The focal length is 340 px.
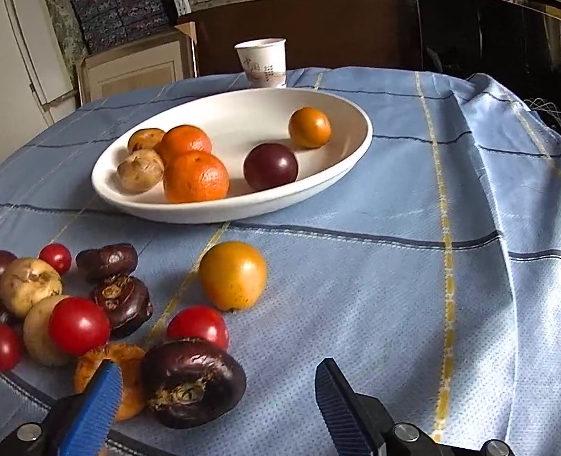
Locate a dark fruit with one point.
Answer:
(193,381)

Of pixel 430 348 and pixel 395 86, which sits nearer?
pixel 430 348

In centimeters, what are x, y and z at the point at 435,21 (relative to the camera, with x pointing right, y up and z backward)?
(54.2, 69.7, -90.8)

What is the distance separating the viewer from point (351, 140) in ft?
0.954

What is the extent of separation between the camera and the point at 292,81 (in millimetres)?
516

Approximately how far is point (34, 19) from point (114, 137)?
1.380 metres

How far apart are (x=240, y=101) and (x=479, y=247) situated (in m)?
0.312

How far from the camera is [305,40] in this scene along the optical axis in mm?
1154

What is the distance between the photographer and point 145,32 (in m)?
1.327

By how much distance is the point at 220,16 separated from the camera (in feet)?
3.856

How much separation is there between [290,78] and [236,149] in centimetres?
26.1

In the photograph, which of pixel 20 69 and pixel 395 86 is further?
pixel 20 69

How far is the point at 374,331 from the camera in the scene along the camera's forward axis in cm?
16.7

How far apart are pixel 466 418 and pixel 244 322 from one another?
12.5cm

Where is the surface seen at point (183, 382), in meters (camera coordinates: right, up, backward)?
(-0.037, -0.060, -0.119)

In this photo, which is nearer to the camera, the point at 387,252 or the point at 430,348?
the point at 430,348

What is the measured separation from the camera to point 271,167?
238 millimetres

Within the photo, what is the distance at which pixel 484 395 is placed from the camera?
0.121m
